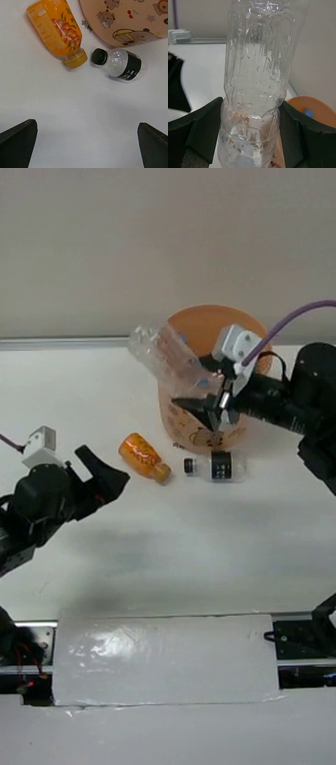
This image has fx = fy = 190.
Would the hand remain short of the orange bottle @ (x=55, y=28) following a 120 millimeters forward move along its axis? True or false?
True
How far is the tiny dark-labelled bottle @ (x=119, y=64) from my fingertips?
257 millimeters
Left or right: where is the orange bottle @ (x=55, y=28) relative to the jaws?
Left
